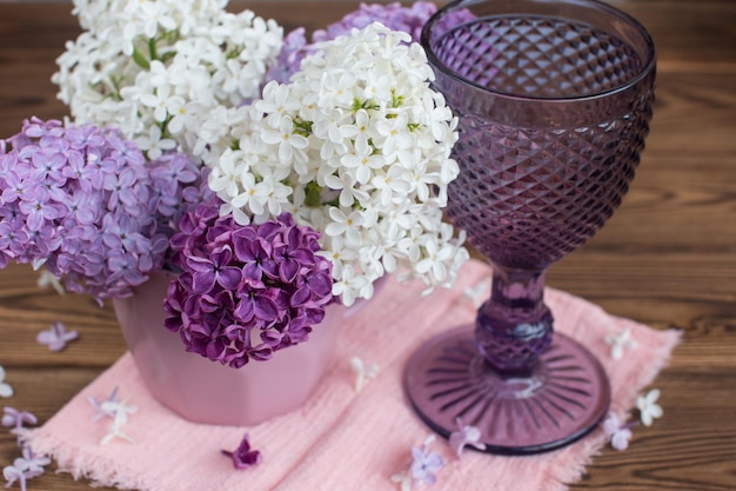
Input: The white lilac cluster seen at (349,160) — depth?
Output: 21.8 inches.
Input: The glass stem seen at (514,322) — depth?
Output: 25.7 inches.
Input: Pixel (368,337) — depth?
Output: 27.4 inches.
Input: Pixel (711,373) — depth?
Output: 26.3 inches.
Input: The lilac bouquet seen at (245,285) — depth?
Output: 21.6 inches.
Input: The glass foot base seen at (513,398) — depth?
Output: 25.9 inches.
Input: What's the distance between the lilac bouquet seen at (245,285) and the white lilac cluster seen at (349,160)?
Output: 2.2 inches.
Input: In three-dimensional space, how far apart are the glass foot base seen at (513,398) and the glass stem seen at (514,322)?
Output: 1.2 inches.
